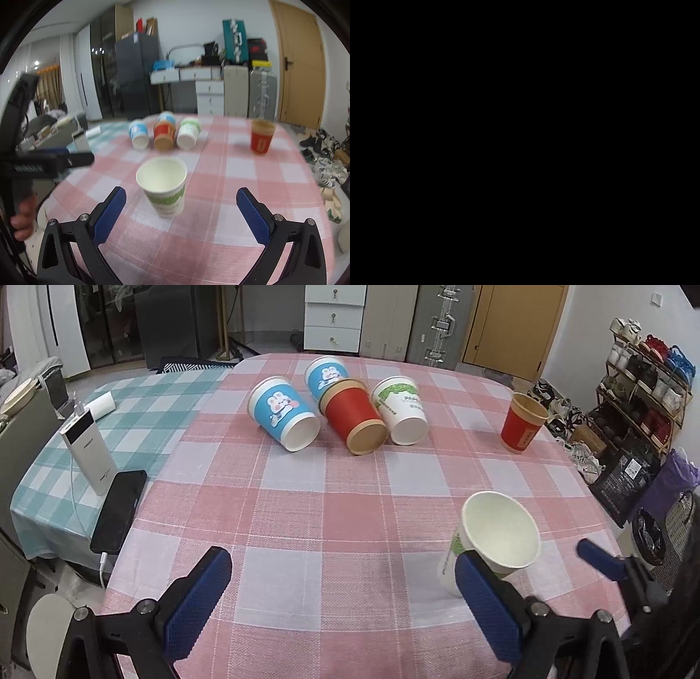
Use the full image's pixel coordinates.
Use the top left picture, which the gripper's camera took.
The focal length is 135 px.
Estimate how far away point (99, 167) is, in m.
0.355
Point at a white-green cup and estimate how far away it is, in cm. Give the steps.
Pixel: (162, 186)
Opposite edges: (157, 213), (163, 155)
Apparent size = √((163 − 157)² + (213 − 155)²) = 58 px
Physical size ≈ 9.3 cm
Depth = focal length × physical size / apparent size = 135 × 9.3 / 58 = 21.6 cm
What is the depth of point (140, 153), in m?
0.399
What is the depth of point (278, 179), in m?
0.246
